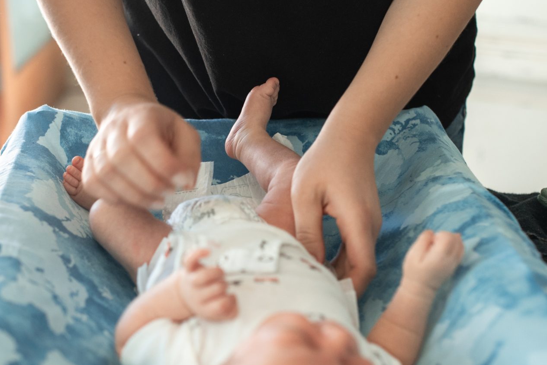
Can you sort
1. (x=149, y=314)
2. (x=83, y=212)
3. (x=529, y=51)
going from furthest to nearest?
(x=529, y=51), (x=83, y=212), (x=149, y=314)

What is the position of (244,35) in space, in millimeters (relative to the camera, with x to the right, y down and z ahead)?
(-34, -171, 954)

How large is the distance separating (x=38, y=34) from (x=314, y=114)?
2612mm

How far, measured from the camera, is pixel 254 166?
1.00m

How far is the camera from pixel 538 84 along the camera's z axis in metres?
2.37

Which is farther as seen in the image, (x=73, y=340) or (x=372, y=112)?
(x=372, y=112)

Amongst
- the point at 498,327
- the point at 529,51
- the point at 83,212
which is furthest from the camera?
the point at 529,51

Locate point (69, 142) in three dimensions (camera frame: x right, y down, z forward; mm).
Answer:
(-266, -52, 1056)

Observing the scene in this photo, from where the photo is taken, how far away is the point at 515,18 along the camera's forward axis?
232 cm

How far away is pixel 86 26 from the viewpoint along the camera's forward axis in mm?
872

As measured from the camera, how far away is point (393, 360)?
27.8 inches

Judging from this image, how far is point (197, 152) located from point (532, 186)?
1932 mm

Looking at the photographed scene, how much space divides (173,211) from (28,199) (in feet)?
0.72

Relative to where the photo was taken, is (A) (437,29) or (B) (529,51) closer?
(A) (437,29)

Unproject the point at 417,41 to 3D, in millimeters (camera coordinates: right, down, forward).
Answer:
(146, -144, 847)

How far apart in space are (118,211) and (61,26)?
0.70ft

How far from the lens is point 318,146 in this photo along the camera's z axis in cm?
81

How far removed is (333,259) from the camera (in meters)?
0.92

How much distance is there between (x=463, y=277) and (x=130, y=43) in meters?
0.43

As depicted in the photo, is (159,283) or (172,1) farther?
(172,1)

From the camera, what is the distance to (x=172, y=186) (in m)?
0.69

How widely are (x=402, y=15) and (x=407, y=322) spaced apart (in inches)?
12.7

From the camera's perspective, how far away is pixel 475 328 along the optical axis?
65 cm
